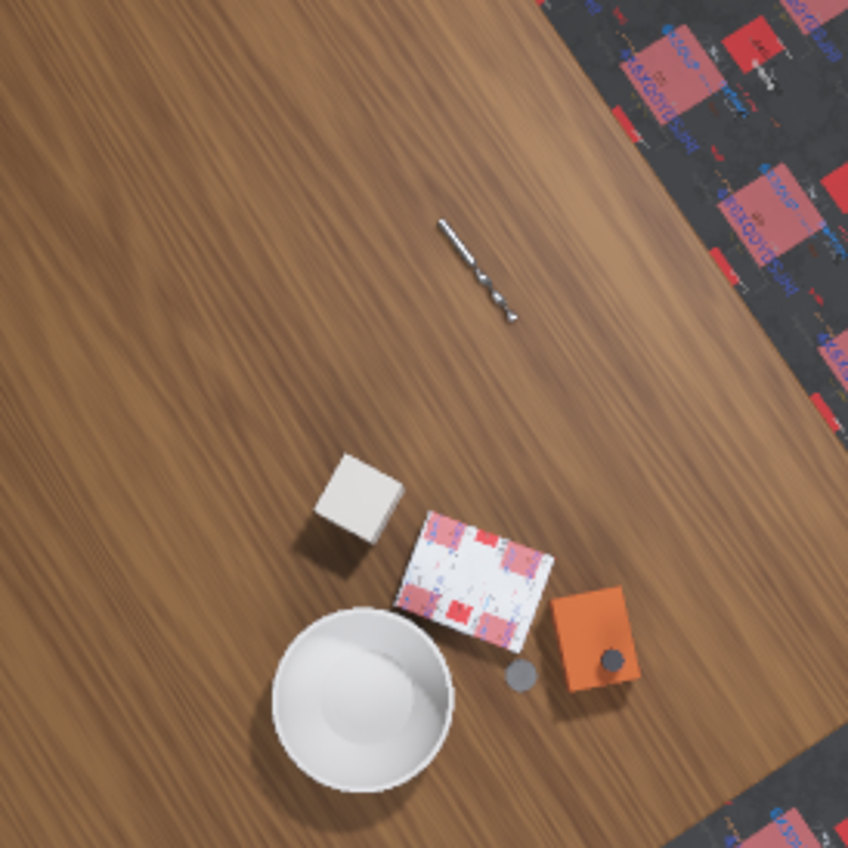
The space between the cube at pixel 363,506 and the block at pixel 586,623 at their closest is 12.3 centimetres.
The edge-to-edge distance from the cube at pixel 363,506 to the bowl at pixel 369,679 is 4.4 centimetres.
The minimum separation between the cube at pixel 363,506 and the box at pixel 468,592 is 2.3 centimetres.
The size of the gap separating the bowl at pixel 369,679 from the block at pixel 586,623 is 7.5 centimetres.
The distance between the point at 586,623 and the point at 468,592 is 8.1 centimetres.
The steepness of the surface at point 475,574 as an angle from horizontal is 0°.
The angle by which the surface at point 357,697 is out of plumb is 90°.
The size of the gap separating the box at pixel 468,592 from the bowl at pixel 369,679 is 1.1 centimetres.
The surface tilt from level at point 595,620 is 0°.
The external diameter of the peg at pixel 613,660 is 1.4 centimetres.
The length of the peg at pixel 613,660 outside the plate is 1.3 centimetres.
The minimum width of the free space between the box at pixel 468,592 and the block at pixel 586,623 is 0.7 centimetres.
